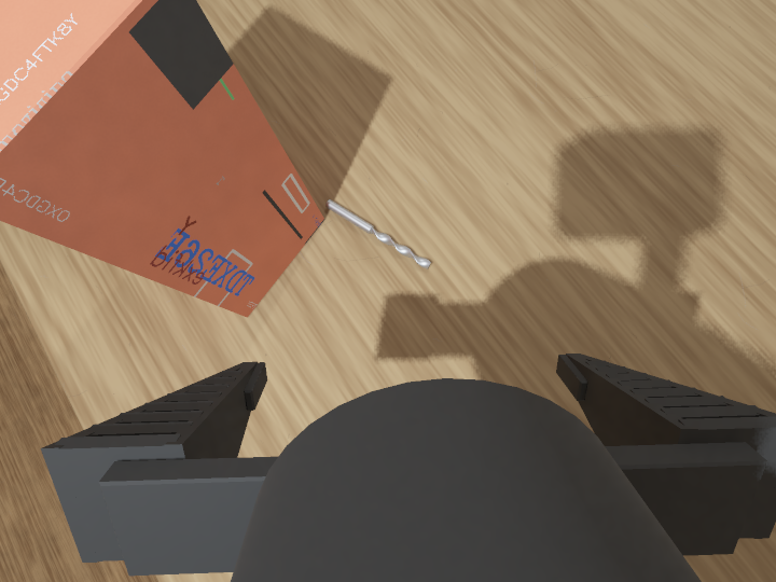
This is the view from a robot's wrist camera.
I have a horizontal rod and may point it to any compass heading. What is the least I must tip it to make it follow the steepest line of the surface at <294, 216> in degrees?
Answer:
90
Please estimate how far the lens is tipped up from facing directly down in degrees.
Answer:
13
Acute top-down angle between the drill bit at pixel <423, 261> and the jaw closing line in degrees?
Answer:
36
